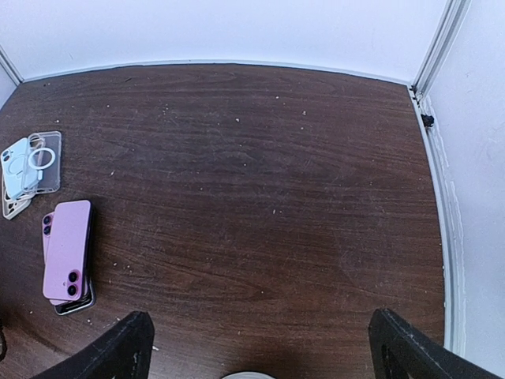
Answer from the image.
> How far back from the lens is the pink phone at pixel (65, 257)? [inches] Round it. Answer in a sentence.
The camera sees the pink phone at pixel (65, 257) at a depth of 11 in.
> whats the distance gripper tips -> the purple phone at pixel (48, 219)
[inches] Round it. Answer in a sentence.
The Euclidean distance from the gripper fingertips to the purple phone at pixel (48, 219) is 16 in.
> left or right for the pink phone at pixel (65, 257)
Answer in a sentence.
Relative to the end effector, the pink phone at pixel (65, 257) falls on the left.
